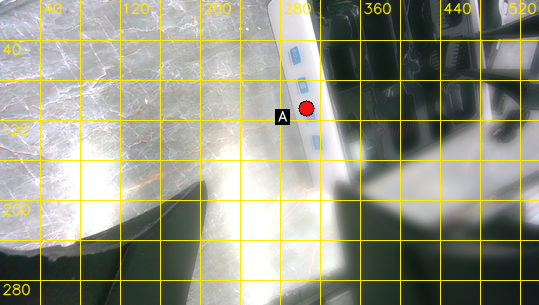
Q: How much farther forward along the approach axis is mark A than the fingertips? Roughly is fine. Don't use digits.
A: five inches
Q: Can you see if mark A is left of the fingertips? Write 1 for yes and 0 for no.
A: 0
